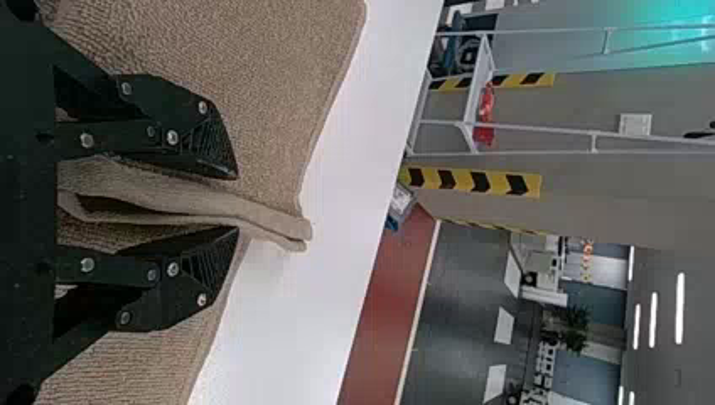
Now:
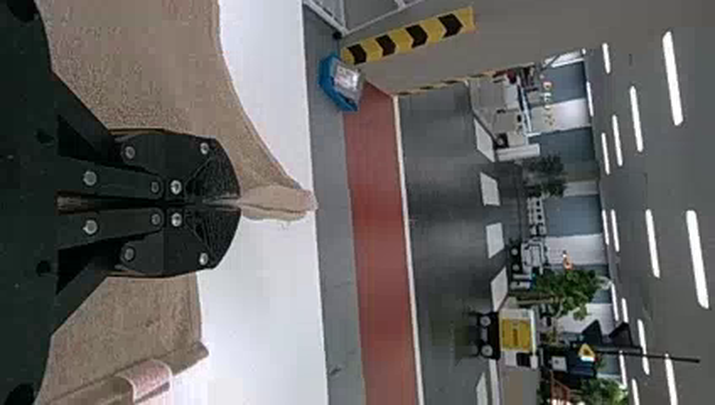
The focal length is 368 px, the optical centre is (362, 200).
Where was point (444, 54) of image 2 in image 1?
[501, 205]
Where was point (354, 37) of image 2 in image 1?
[418, 161]
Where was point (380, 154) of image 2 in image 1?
[405, 273]
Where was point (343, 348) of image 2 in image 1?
out of view
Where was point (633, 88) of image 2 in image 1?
[682, 274]
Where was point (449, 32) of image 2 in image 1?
[513, 191]
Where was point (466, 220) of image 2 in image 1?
[470, 353]
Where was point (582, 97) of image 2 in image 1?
[624, 258]
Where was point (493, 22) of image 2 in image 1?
[560, 198]
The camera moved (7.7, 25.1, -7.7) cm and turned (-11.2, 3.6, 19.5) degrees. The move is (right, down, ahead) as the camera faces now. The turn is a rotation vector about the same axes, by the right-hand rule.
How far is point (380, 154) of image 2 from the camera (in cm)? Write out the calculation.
Same point in image 1: (405, 273)
Lens distortion: small
With the camera's turn undone = (405, 273) rotated by (11.2, -3.6, -19.5) degrees = (391, 187)
Disparity in y = 187 - 154 = 33 px
Pixels from centre = 187 - 200 = -13 px
Depth = (focal length * move down - pixels from centre * move ahead) / disparity = (368 * 25.1 - (-13) * (-7.7)) / 33 = (9236.8 - 100.1) / 33 = 9136.7 / 33 = 276.9 cm
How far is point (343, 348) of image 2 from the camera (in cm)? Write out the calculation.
Same point in image 1: out of view, so can't triangulate
Estimated depth ≈ 202.4 cm
